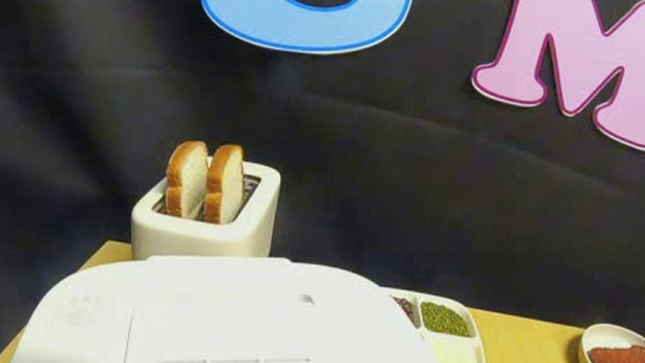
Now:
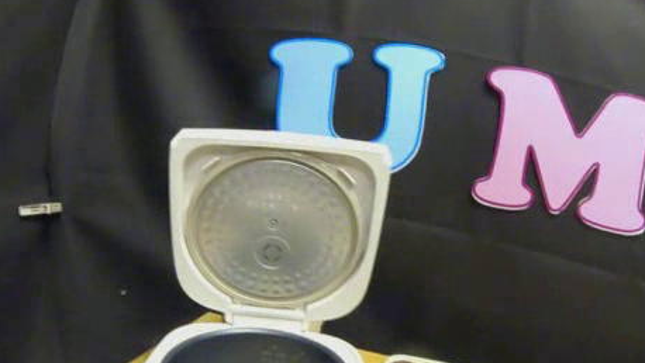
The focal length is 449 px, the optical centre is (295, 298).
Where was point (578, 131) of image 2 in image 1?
[604, 29]
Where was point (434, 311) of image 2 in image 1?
[408, 220]
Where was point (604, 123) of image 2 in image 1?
[634, 26]
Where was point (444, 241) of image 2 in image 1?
[429, 137]
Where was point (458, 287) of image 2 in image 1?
[445, 201]
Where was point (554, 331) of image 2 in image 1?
[551, 256]
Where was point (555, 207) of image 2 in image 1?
[570, 109]
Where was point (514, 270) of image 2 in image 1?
[515, 183]
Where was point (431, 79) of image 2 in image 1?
out of view
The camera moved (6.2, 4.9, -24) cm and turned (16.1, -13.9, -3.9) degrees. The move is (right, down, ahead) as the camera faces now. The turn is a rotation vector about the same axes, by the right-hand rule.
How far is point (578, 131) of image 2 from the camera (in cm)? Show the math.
Same point in image 1: (604, 29)
Lens distortion: too large to triangulate
Depth by eye ~ 63.2 cm
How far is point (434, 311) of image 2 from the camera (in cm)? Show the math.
Same point in image 1: (408, 220)
Lens distortion: too large to triangulate
Depth by eye ~ 82.3 cm
